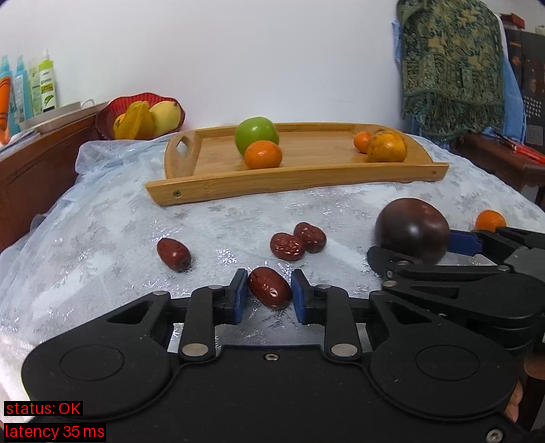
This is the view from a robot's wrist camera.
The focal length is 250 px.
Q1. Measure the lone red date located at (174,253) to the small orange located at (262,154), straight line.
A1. approximately 146 millimeters

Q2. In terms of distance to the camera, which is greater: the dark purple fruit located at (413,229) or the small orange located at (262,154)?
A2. the small orange

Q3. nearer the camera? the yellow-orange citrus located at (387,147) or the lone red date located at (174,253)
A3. the lone red date

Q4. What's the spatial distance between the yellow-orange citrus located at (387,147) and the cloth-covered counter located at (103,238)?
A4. approximately 334 millimeters

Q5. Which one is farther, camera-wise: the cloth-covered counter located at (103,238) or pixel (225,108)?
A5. pixel (225,108)

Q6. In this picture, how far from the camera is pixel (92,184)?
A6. approximately 318 millimeters

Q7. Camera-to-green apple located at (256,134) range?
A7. approximately 309 millimeters

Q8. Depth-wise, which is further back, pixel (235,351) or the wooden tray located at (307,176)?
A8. the wooden tray located at (307,176)

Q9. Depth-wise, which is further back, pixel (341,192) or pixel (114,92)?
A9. pixel (114,92)

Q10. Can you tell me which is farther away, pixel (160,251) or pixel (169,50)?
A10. pixel (169,50)

